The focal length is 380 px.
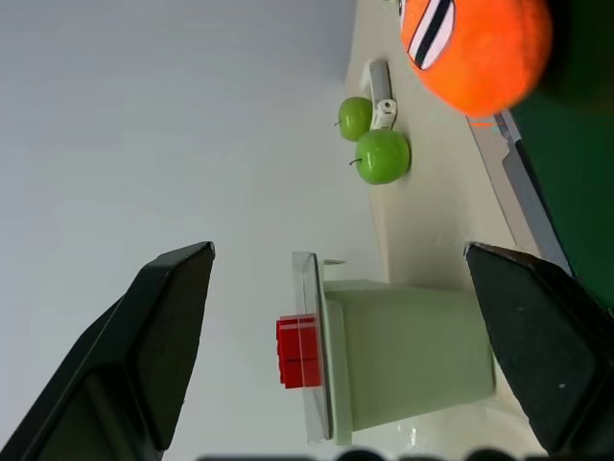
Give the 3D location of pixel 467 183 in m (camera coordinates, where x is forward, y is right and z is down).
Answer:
(0.363, 0.155, -0.046)

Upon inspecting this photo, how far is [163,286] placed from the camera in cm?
7.2

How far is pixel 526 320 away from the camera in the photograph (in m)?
0.077

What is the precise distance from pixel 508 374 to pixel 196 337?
71 mm

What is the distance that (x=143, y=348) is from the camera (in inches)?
2.45

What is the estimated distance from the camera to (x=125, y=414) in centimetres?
6.2

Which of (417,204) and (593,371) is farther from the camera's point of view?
(417,204)

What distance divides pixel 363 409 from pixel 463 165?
0.241 m

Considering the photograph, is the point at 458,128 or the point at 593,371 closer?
the point at 593,371

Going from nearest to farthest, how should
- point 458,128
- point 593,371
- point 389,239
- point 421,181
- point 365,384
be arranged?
point 593,371 → point 365,384 → point 458,128 → point 421,181 → point 389,239

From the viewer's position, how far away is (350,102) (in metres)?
0.634

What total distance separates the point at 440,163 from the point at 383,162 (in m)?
0.088

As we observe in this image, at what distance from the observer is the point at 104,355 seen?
6.0 cm

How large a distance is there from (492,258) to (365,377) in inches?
9.33

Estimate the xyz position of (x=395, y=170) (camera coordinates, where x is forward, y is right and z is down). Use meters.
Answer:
(0.492, 0.116, -0.079)

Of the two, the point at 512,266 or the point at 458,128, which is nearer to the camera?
the point at 512,266

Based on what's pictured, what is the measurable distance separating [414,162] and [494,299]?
0.427m

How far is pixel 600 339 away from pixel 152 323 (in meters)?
0.075

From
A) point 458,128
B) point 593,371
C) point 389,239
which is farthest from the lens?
point 389,239

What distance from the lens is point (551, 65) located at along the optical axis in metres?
0.145

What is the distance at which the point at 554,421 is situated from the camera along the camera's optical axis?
7.0 cm

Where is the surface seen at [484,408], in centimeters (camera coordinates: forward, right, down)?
(34.5, 16.4, 16.3)

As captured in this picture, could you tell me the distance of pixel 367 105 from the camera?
62.3 cm
